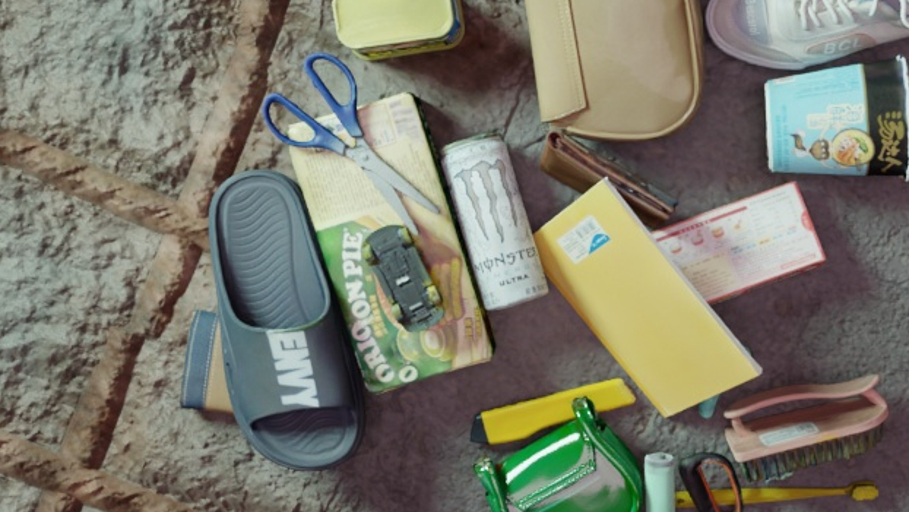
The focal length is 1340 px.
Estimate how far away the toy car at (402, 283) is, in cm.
110.9
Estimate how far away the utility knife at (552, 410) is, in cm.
120.4
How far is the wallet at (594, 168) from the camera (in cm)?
114.0
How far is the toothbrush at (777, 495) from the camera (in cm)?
122.2
